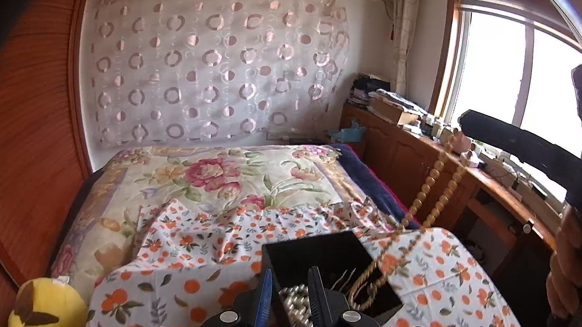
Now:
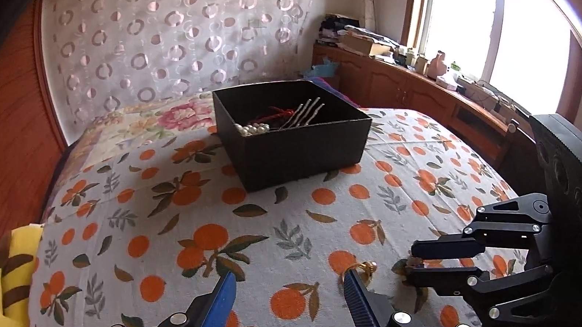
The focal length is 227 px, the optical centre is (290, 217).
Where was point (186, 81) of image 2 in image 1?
[216, 124]
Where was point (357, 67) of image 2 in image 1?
[384, 134]
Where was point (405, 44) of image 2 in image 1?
[433, 111]
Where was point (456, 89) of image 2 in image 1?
[478, 165]
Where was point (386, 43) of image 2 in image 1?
[415, 111]
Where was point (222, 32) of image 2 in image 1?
[256, 80]
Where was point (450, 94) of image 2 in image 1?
[471, 173]
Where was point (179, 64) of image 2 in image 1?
[211, 106]
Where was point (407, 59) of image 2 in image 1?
[433, 129]
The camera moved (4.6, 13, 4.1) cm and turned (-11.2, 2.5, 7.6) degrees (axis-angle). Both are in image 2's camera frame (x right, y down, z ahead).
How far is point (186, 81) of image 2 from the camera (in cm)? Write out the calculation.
Match in image 1: (216, 124)
Lens distortion: too large to triangulate
Depth by eye ~ 152.4 cm
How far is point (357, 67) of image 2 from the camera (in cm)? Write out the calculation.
Match in image 1: (384, 134)
Lens distortion: too large to triangulate
Depth by eye ~ 145.5 cm
